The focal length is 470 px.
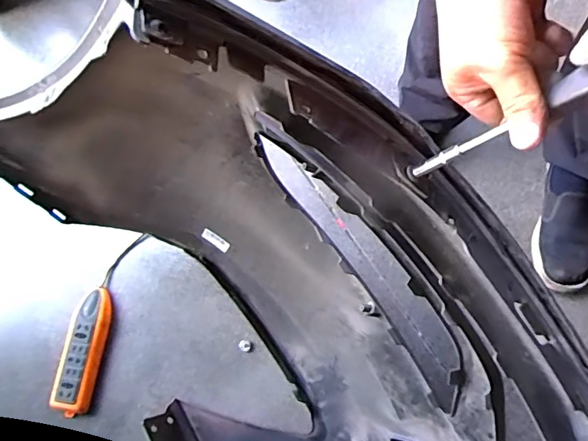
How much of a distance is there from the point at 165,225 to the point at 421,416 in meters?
0.52

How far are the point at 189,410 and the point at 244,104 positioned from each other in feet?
1.99

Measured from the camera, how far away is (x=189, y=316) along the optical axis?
0.92 metres

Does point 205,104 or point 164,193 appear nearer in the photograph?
point 205,104

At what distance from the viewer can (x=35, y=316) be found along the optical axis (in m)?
1.02

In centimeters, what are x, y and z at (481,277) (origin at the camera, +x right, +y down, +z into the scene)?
(22.7, 6.9, 57.2)

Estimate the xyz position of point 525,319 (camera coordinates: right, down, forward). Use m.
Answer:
(0.234, 0.099, 0.478)

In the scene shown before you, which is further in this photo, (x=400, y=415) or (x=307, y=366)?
(x=307, y=366)

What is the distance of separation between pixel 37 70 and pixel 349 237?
5.064ft

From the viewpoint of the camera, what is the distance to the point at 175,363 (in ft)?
2.95

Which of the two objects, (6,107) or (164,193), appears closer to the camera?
(6,107)

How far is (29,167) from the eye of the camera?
2.502 feet

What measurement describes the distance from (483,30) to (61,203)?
2.451 ft

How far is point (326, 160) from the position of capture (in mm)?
531

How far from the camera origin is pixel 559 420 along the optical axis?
0.57 metres

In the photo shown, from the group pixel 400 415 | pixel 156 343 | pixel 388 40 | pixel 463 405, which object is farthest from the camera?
pixel 388 40

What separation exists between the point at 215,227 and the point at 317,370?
30.0 cm

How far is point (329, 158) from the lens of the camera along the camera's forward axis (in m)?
0.53

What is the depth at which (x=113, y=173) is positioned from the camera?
737 mm

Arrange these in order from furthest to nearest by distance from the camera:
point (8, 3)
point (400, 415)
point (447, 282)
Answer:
point (8, 3) → point (400, 415) → point (447, 282)

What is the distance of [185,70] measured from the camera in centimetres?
50.4

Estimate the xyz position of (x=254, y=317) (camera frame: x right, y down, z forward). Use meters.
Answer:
(-0.072, 0.177, 0.865)
